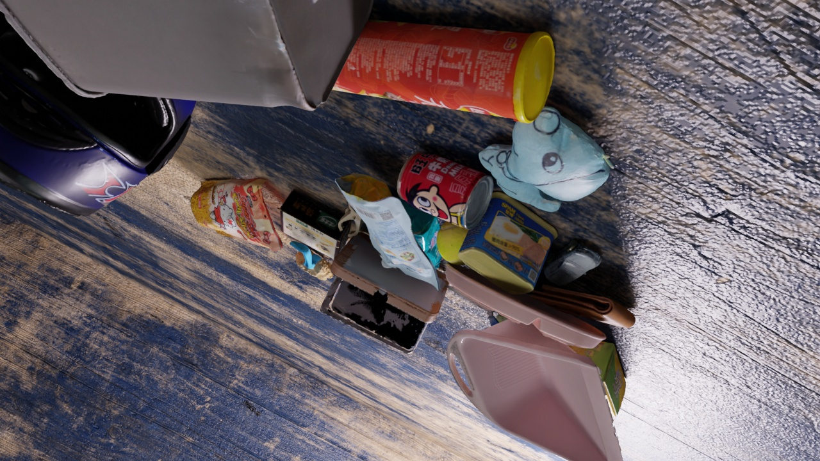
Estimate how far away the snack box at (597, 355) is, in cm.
100.7
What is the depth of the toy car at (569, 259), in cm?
73.4
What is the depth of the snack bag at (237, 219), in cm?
105.4
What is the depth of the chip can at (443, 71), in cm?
51.4
